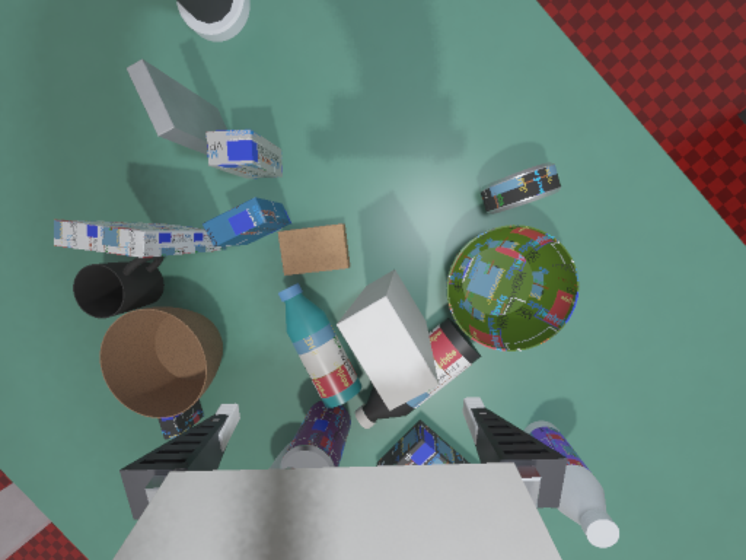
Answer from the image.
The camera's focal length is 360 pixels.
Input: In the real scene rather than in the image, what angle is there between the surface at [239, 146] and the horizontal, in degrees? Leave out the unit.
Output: 0
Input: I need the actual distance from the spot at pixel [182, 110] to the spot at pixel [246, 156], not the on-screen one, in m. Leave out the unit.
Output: 0.082
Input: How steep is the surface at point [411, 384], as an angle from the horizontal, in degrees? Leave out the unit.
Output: 0
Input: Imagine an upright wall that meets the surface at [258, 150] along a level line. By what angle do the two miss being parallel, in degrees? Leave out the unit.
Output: 1
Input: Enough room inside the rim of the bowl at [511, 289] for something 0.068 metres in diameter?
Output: yes
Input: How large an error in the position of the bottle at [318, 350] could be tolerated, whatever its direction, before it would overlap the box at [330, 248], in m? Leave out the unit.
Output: 0.013
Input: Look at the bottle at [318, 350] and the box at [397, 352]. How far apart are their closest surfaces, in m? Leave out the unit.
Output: 0.063
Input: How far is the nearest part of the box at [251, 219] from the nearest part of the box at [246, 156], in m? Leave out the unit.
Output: 0.035
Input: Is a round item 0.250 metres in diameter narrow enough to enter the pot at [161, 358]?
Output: no
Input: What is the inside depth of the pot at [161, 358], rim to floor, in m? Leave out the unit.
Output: 0.076
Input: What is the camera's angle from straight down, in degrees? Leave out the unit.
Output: 9
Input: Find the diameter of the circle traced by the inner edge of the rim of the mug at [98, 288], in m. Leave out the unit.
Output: 0.067
